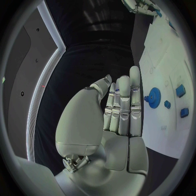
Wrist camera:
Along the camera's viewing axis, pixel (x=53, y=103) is 787 mm out.
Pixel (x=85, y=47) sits 1020 mm from the camera.
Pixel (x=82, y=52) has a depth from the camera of 989 mm.
